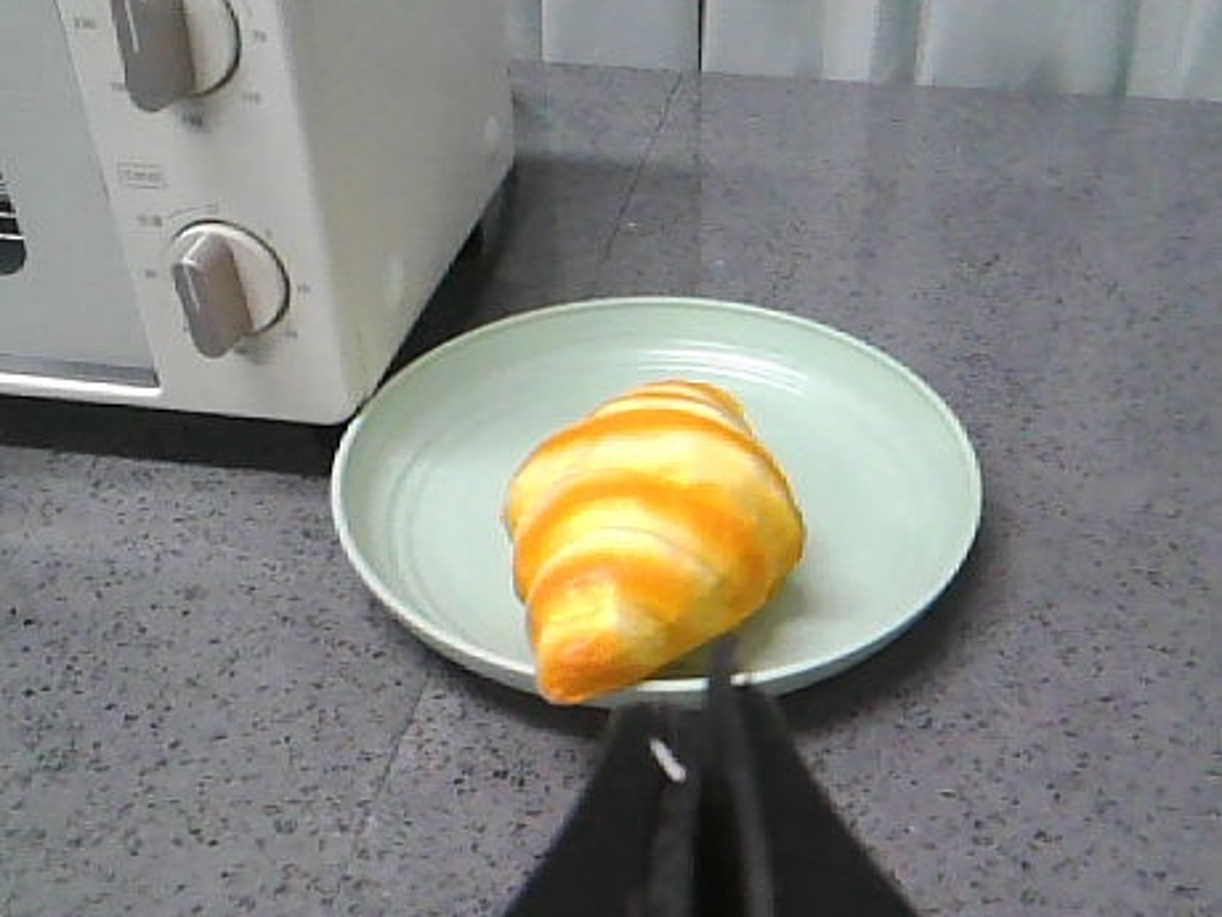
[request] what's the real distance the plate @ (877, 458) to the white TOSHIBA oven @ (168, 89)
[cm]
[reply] about 23.9 cm
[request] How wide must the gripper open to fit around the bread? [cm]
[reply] about 7.7 cm
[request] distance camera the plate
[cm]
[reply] about 43.2 cm
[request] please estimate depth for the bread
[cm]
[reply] about 32.7 cm
